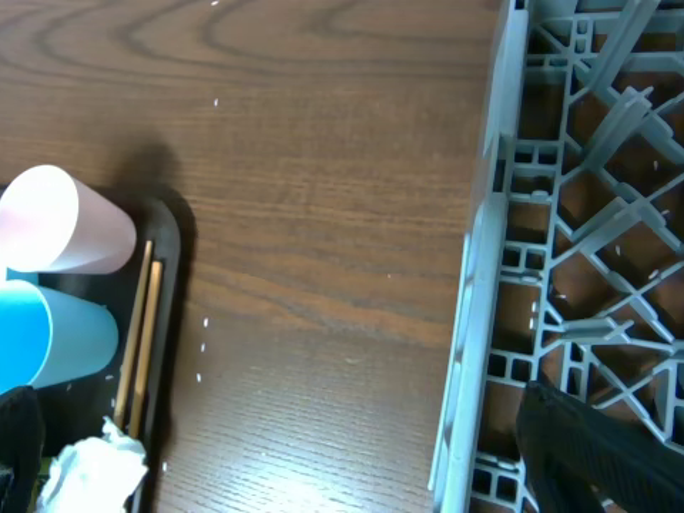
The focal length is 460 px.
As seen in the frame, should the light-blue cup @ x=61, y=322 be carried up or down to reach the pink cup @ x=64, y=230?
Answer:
up
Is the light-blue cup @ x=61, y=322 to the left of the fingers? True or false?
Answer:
true
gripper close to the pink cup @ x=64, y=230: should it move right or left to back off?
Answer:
right
